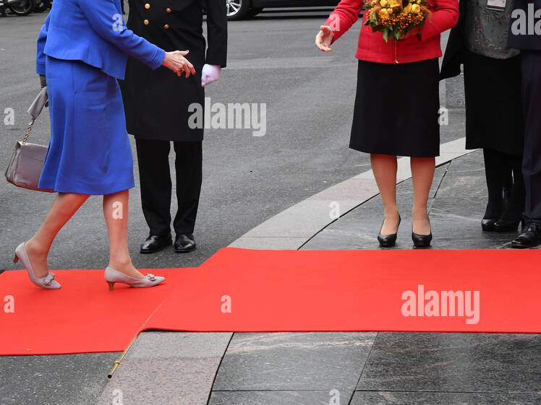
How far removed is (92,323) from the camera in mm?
5749

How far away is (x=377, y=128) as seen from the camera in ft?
22.5

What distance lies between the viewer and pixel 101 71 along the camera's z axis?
605 cm

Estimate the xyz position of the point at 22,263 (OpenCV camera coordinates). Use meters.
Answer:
(-1.21, 0.30, 6.41)

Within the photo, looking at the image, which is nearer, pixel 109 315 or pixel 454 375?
pixel 454 375

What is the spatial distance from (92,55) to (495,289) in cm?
210

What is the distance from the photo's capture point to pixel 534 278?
6.09m

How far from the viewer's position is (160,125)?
696cm

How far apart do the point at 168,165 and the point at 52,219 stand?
119 cm

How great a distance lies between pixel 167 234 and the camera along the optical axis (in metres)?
7.17

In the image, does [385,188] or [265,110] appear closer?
[385,188]

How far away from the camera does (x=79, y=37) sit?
5977 mm

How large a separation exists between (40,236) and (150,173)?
1072mm

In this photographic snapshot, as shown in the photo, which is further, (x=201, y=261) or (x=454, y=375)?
(x=201, y=261)

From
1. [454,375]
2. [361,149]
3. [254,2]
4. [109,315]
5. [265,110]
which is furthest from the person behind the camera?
[254,2]

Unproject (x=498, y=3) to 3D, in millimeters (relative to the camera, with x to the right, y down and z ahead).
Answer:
(1180, -1032, 6792)

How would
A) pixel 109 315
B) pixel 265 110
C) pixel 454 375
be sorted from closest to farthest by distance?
pixel 454 375 < pixel 109 315 < pixel 265 110

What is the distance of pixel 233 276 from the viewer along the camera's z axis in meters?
6.31

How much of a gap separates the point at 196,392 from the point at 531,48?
9.61ft

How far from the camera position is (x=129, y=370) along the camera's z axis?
4.96 metres

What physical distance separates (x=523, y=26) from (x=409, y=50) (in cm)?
59

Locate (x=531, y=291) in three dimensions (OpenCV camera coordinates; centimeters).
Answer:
(116, 39, 587)

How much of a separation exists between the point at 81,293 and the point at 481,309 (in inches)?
75.1
